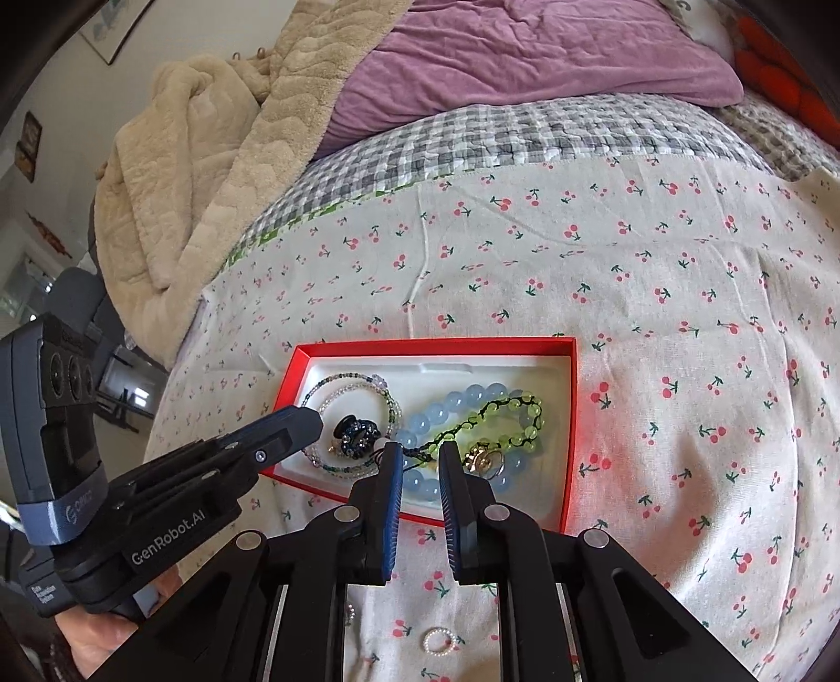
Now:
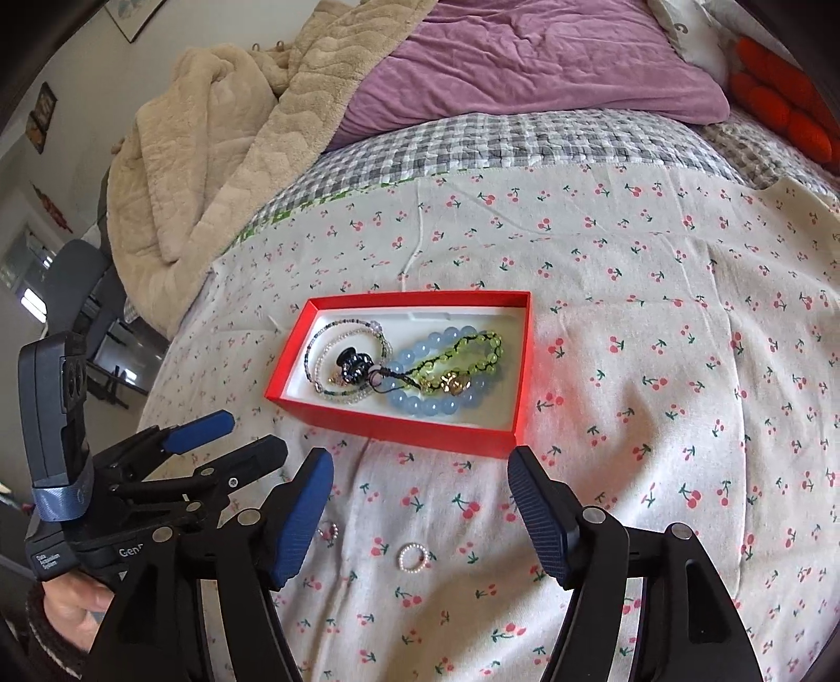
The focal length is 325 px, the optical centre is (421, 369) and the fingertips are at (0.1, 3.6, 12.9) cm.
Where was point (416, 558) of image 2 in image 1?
[442, 642]
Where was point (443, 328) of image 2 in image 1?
[464, 386]
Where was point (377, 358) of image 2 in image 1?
[384, 424]
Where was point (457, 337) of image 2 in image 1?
[482, 399]
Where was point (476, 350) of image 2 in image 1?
[507, 415]
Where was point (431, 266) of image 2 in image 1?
[442, 293]
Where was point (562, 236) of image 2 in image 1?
[597, 248]
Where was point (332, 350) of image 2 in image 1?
[329, 410]
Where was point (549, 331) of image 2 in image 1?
[591, 373]
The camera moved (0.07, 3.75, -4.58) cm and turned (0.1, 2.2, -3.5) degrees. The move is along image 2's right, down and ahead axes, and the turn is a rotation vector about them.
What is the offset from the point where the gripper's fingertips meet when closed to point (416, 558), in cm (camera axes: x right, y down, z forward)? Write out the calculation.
Same point in image 1: (442, 642)
Lens distortion: too large to triangulate
Depth ≈ 18.5 cm
Right of the camera ≈ -0.4 cm
Down from the camera ≈ 12.3 cm
From the fingertips = (right, down, depth) - fingertips = (-0.4, 12.3, 18.5) - (0.1, 3.6, 12.9) = (-0.5, 8.7, 5.6) cm
Between the fingers? no
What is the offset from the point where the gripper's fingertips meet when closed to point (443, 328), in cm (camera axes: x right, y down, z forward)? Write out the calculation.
Same point in image 1: (464, 386)
Lens distortion: small
Without the rotation = (464, 386) rotated by (-0.1, -2.2, 3.5) degrees = (450, 389)
Shift in y = 389 - 328 = 61 px
Pixels from centre = 389 - 369 = 20 px
Depth = (focal length * move down - pixels from centre * move ahead) / shift = (325 * 3.75 - 20 * (-4.58)) / 61 = (1218.75 - (-91.6)) / 61 = 1310.35 / 61 = 21.5 cm
Right of the camera = (x - centre x) * depth / focal length = (443 - 421) * 21.5 / 325 = 1.5 cm
Down from the camera = (y - centre y) * depth / focal length = (328 - 369) * 21.5 / 325 = -2.7 cm
From the fingertips = (right, down, depth) - fingertips = (1.5, -2.7, 21.5) - (0.1, 3.6, 12.9) = (1.4, -6.3, 8.6) cm
Between the fingers? no
